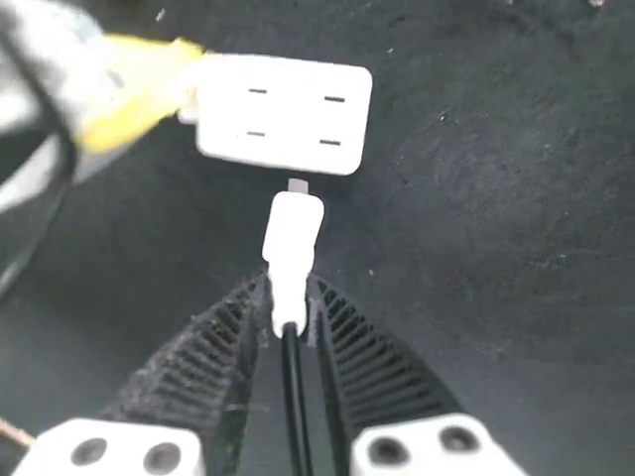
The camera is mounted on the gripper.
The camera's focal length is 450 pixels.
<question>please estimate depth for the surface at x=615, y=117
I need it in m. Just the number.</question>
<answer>0.143</answer>
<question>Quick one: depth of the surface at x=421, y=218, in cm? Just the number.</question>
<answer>15.6</answer>
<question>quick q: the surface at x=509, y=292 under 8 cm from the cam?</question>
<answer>Nope</answer>
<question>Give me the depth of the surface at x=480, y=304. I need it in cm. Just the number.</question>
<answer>16.6</answer>
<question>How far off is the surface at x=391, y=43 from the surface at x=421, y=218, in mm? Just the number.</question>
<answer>57</answer>
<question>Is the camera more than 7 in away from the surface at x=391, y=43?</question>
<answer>Nope</answer>
